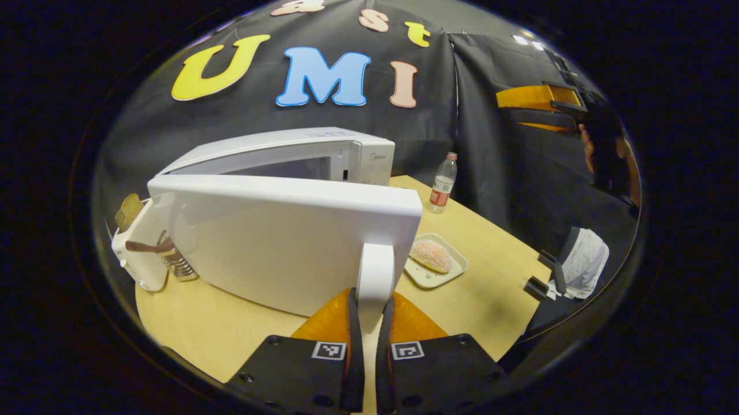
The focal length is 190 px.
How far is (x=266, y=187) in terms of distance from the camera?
0.121 meters

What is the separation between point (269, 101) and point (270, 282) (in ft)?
2.017

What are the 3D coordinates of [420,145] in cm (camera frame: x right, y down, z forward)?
(26.3, -38.7, 86.9)

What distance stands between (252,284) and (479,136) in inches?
44.25

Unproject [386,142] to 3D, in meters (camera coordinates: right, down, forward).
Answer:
(0.034, -0.151, 0.329)

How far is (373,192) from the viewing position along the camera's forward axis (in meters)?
0.127

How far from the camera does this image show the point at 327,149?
0.297 metres

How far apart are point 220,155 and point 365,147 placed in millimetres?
242

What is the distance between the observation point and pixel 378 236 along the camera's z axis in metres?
0.126

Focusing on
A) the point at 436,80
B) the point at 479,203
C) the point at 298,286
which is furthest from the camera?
the point at 479,203

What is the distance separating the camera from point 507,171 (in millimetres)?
758

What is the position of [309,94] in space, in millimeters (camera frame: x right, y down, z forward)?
(-211, -472, 507)

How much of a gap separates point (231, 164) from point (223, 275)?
18.7cm

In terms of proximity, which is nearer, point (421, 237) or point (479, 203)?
point (421, 237)

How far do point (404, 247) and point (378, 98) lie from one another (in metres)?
0.772

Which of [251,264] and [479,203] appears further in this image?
[479,203]

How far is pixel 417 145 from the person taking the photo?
2.824 ft

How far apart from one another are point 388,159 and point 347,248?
26.3 cm

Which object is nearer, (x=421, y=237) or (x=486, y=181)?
(x=421, y=237)

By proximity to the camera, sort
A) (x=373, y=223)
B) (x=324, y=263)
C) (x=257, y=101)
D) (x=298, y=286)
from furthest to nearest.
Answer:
(x=257, y=101) → (x=298, y=286) → (x=324, y=263) → (x=373, y=223)

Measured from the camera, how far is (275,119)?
1.623 feet

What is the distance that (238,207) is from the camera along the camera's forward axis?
11.9 centimetres

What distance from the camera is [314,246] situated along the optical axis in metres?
0.142
